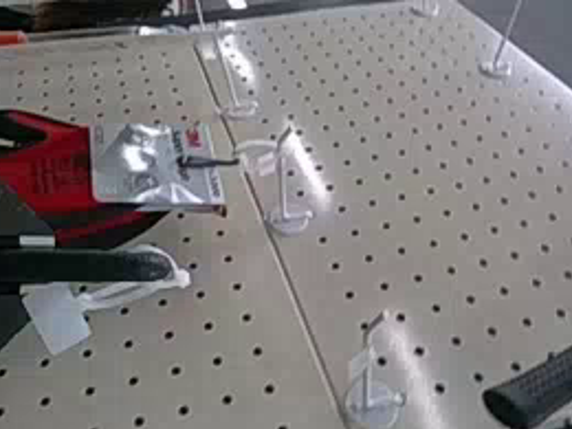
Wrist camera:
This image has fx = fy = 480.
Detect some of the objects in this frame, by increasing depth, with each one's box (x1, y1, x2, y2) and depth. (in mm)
white plastic hook: [266, 125, 315, 235], 410 mm
white plastic hook: [194, 0, 260, 121], 516 mm
white plastic hook: [480, 0, 524, 79], 562 mm

